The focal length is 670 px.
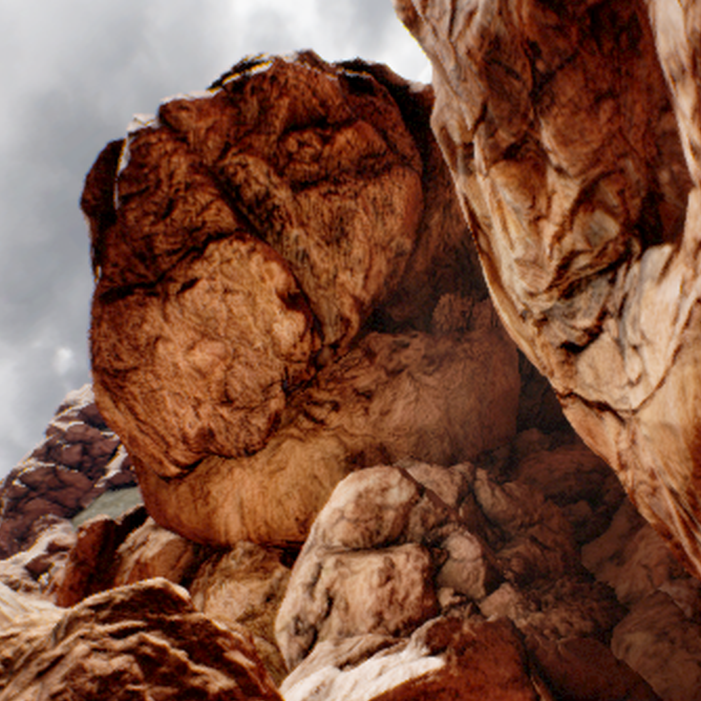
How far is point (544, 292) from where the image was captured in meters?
14.9

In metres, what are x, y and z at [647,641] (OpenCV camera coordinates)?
(11.51, 11.22, 23.28)

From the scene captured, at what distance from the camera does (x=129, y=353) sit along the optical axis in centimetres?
3575

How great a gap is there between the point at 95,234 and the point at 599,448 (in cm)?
3150

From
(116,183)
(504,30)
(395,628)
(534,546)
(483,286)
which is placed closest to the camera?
(504,30)

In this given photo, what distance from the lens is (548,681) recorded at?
1787 cm

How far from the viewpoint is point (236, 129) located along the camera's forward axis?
110 feet

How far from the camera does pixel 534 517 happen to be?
3347 centimetres

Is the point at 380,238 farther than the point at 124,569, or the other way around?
the point at 124,569

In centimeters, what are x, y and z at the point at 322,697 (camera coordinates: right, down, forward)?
(-85, 1022, 1869)

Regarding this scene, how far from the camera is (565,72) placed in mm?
10652

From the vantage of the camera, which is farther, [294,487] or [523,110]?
[294,487]

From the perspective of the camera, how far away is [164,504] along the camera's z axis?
3889 centimetres

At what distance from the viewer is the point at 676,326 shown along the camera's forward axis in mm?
9019

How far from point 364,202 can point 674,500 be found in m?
25.2

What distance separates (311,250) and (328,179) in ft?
10.7

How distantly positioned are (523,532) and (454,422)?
8283mm

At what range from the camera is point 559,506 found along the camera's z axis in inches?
1445

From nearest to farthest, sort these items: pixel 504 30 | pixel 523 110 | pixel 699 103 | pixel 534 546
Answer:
pixel 699 103 < pixel 504 30 < pixel 523 110 < pixel 534 546

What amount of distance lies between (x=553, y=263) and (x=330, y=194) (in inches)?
797

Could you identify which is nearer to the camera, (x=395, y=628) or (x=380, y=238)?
(x=395, y=628)

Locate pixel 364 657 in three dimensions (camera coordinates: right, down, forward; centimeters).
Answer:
(43, 997, 2061)

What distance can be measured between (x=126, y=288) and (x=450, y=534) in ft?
65.1
